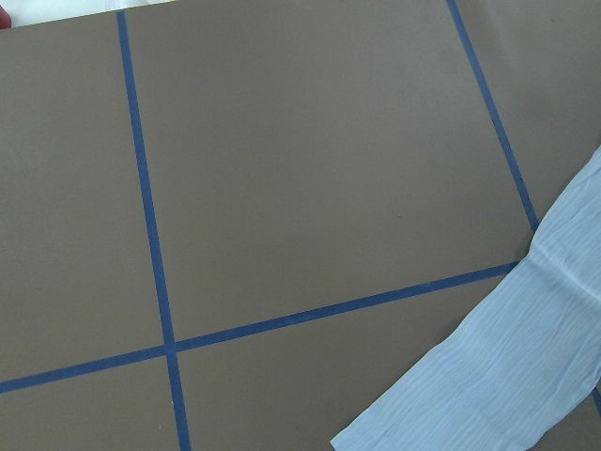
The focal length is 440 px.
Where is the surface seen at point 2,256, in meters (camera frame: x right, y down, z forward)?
(-0.306, 0.030, 0.445)

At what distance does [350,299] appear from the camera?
44.7 cm

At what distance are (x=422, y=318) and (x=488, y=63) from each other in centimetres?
31.8

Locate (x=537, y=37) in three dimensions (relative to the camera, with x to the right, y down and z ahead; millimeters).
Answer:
(292, -235, 536)

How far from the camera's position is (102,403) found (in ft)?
1.357

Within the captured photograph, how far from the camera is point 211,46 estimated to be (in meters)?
0.516

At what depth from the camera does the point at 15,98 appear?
19.31 inches

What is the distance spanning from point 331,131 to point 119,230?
0.830ft

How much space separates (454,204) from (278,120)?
8.50 inches

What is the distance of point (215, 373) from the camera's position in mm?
425

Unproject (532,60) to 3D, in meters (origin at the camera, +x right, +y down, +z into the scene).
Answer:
(0.281, -0.203, 0.527)

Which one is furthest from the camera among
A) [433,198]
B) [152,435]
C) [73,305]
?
[433,198]

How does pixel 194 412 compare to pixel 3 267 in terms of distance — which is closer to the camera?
pixel 194 412

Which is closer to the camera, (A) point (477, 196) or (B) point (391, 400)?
(B) point (391, 400)

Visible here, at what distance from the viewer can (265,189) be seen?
0.474 m

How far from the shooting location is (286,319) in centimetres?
44.0

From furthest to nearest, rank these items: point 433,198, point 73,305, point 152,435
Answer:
1. point 433,198
2. point 73,305
3. point 152,435

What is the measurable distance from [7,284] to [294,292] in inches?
11.41

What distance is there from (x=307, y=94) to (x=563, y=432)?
1.441ft

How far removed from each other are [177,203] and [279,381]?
8.32 inches

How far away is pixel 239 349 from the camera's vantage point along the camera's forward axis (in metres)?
0.431

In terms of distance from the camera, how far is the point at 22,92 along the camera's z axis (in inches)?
19.39

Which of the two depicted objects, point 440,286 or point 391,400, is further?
point 440,286
